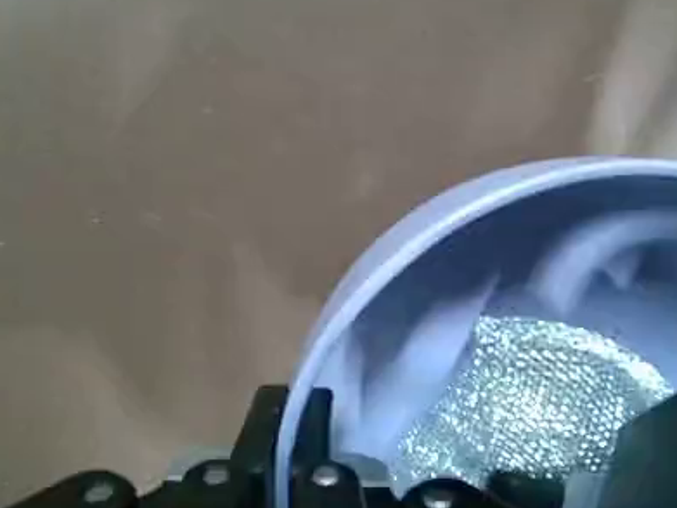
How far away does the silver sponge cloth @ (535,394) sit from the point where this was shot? 176 mm
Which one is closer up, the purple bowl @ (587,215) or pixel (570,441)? The purple bowl @ (587,215)
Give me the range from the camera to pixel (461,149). 181 mm
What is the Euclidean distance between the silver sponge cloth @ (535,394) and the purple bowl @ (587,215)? 51 mm
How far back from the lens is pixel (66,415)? 190 mm
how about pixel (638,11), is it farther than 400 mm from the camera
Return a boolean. False
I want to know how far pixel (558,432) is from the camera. 178 mm
